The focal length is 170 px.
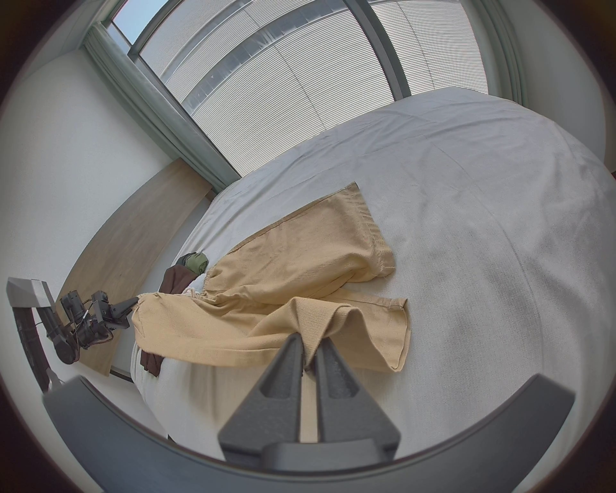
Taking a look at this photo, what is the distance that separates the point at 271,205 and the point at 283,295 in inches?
14.60

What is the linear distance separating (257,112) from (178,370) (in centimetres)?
139.2

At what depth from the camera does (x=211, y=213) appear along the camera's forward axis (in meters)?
0.990

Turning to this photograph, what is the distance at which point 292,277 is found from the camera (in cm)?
23.7

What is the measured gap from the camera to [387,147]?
0.407m

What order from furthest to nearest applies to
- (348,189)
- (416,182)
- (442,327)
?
(348,189)
(416,182)
(442,327)

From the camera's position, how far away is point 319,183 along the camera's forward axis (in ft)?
1.517

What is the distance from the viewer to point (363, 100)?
2.766ft

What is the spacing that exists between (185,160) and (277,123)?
78.6 centimetres

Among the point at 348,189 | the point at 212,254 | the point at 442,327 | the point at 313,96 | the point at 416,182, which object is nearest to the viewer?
the point at 442,327

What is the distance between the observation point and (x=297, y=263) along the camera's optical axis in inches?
10.18

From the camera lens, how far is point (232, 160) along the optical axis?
119.3 cm

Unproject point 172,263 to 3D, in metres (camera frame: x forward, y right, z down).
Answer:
(0.794, -0.779, 0.094)

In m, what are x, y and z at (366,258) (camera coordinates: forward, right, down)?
(0.199, 0.073, 0.015)

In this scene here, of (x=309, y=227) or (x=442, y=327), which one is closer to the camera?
(x=442, y=327)

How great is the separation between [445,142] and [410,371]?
18.96 inches

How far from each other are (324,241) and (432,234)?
16.9 centimetres

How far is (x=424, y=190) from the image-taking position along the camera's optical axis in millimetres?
252

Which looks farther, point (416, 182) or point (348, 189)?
point (348, 189)

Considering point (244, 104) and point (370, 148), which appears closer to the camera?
point (370, 148)

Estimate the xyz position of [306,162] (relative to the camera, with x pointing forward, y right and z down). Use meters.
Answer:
(0.641, -0.004, -0.345)

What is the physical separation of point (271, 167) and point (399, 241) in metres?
0.899

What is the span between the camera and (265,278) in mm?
310
